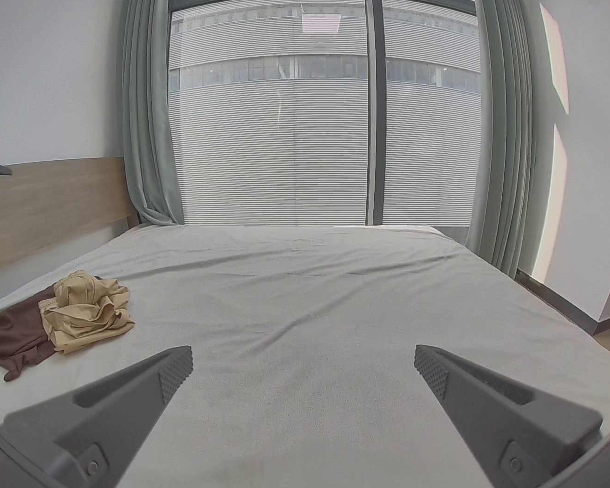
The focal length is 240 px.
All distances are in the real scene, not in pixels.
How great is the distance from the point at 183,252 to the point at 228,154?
0.78 m

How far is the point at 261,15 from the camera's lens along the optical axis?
46.73 inches

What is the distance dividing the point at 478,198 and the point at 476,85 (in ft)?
2.59

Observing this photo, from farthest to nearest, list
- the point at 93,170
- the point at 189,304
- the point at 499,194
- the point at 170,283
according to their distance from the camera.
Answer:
the point at 499,194, the point at 93,170, the point at 170,283, the point at 189,304

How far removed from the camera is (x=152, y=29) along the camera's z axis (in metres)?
1.01

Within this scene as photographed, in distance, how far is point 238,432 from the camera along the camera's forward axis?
318mm

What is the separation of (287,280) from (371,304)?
0.29 metres

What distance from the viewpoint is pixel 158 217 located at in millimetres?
1431

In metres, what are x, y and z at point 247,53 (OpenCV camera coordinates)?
(-0.379, -1.248, 1.276)

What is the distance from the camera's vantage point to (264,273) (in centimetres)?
84.9

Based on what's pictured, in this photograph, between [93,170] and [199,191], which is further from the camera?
[199,191]

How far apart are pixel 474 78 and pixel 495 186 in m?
0.76

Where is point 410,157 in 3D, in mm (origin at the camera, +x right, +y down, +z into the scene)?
(669, -540, 1381)

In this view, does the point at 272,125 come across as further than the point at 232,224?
No

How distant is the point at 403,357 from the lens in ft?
1.51

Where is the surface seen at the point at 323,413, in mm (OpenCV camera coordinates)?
(30, 281, 352)

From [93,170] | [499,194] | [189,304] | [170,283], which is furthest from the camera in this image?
[499,194]

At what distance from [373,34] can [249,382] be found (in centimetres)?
179.3

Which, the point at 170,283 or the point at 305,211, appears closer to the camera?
the point at 170,283

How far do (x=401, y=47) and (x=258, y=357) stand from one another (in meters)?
1.78

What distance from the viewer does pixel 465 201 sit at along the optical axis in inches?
56.99

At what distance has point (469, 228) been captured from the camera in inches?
58.28

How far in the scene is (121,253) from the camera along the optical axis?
974 millimetres
